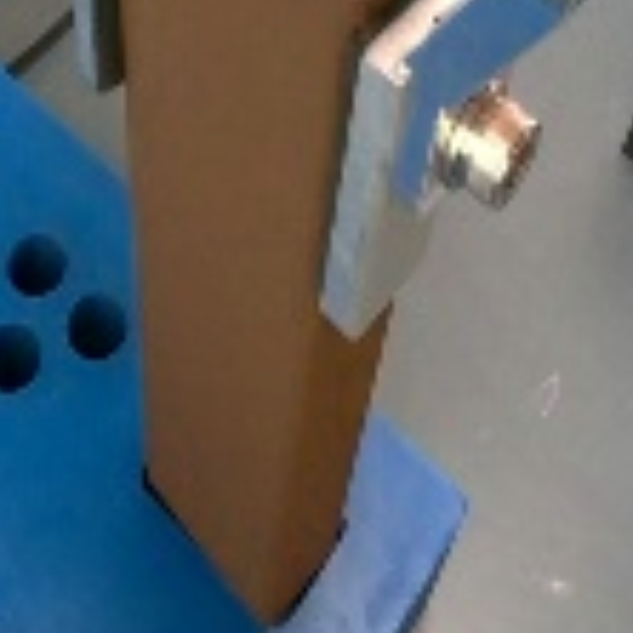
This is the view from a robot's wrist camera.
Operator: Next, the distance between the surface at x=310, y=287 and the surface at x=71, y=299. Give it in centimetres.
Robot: Around 14.1 cm.
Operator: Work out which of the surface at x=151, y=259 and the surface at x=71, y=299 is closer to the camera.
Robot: The surface at x=151, y=259 is closer.
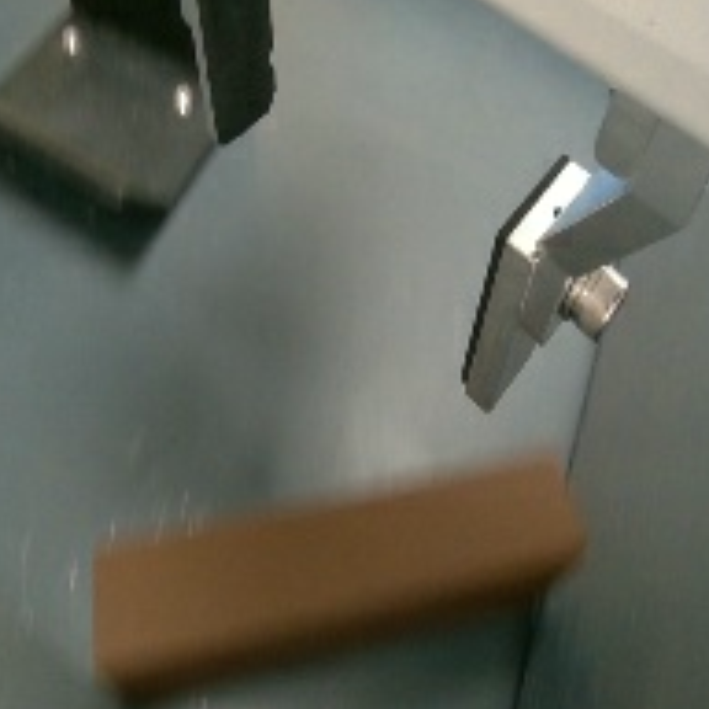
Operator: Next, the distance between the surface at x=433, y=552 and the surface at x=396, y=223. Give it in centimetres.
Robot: Around 15.1 cm.
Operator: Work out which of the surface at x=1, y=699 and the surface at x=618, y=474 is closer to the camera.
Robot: The surface at x=1, y=699 is closer.
